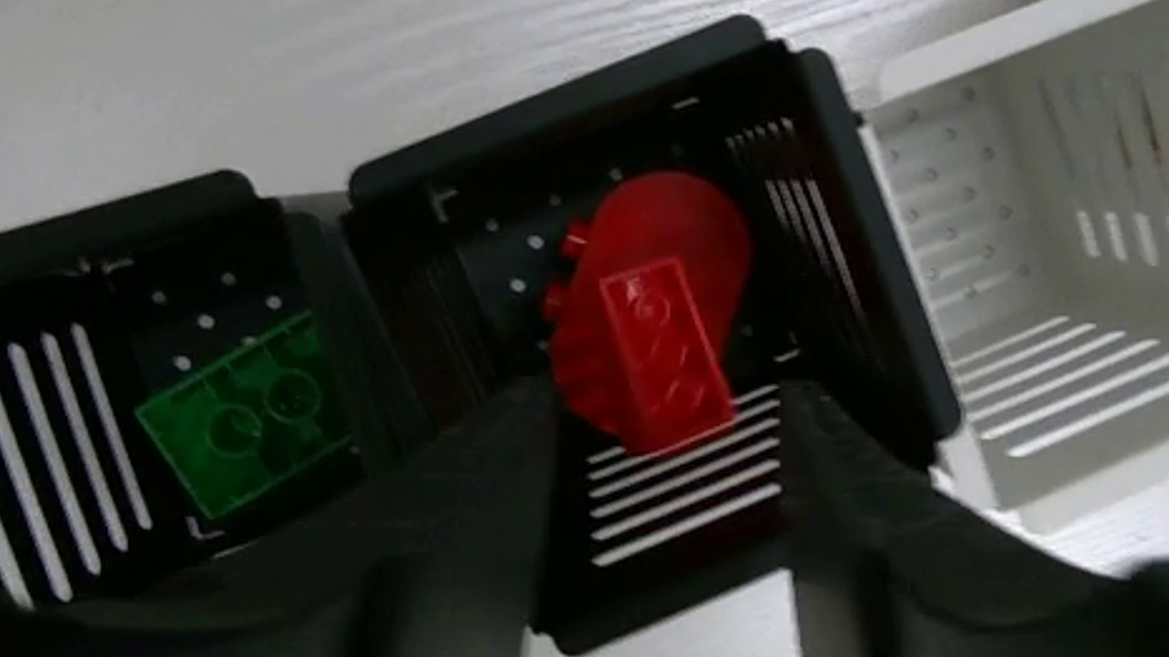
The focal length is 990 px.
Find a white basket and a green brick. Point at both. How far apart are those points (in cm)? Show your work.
White basket: pixel (1094, 161), depth: about 24.0 cm
Green brick: pixel (257, 415), depth: about 23.2 cm
Gap in the image plane: about 21.1 cm
Depth gap = 24.0 - 23.2 = 0.8 cm
Total distance = sqrt(gap in the image plane^2 + depth gap^2) = sqrt(21.1^2 + 0.8^2) = 21.1 cm
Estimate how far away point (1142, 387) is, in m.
0.20
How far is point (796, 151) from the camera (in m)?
0.18
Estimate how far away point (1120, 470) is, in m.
0.17
